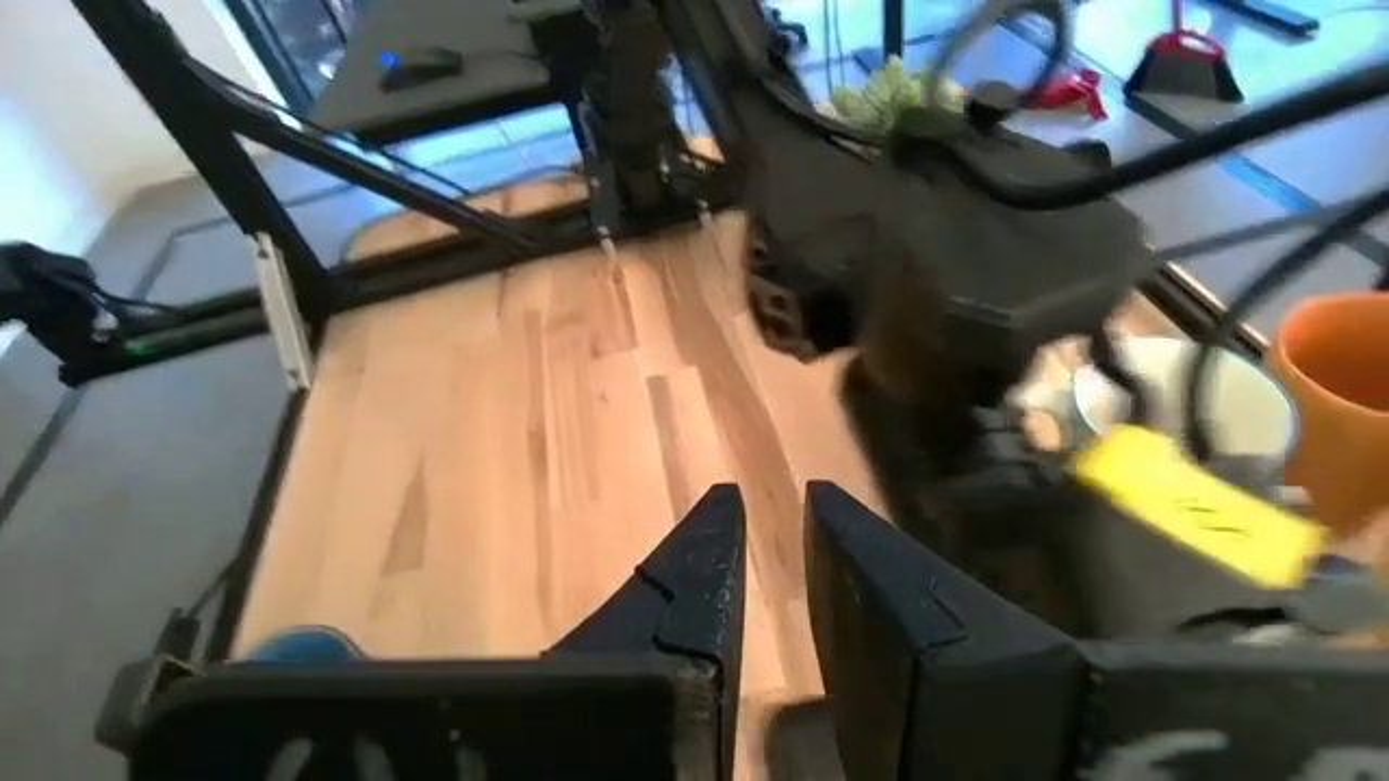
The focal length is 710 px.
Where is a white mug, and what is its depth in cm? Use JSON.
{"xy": [1251, 413], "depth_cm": 30.2}
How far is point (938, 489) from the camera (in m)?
0.210
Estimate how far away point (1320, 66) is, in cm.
231.7
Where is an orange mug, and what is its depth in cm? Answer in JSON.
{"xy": [1329, 350], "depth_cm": 35.2}
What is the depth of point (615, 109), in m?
0.619
